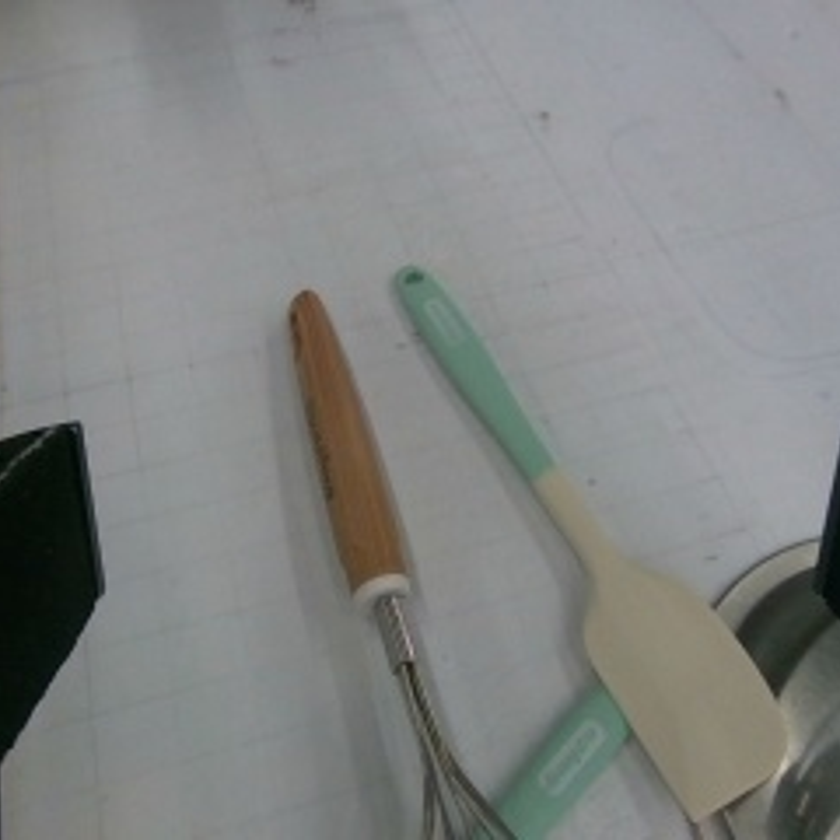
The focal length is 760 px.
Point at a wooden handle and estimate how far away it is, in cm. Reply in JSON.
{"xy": [355, 491], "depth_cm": 23.4}
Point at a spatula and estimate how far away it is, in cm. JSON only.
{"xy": [670, 659], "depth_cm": 21.7}
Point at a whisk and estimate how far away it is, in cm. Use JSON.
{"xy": [344, 421], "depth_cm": 25.0}
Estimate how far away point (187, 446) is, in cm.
26.9
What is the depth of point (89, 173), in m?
0.344
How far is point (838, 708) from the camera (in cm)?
21.6
